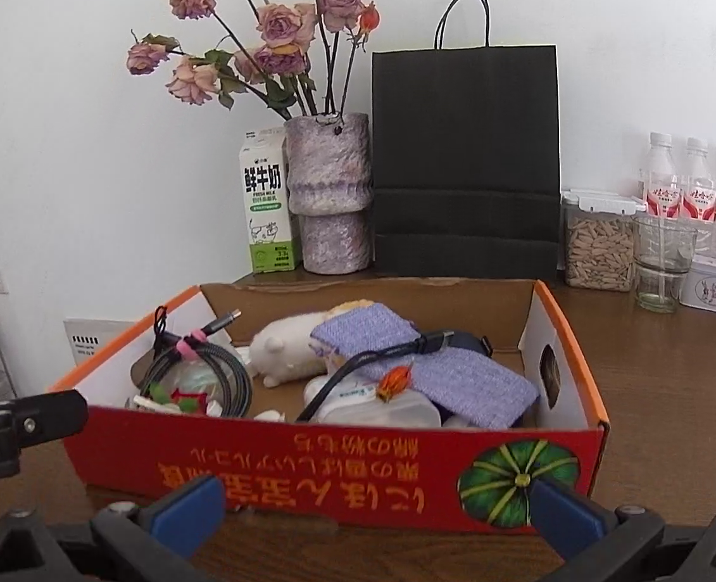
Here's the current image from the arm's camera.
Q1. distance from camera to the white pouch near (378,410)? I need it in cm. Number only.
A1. 24.5

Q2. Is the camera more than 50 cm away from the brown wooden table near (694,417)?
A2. no

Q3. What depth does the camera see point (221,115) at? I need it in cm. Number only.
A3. 82.7

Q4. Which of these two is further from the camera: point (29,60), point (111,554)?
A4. point (29,60)

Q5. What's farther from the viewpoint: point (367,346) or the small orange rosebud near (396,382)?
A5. point (367,346)

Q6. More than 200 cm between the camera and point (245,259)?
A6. no

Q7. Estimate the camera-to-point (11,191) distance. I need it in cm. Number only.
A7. 112.5

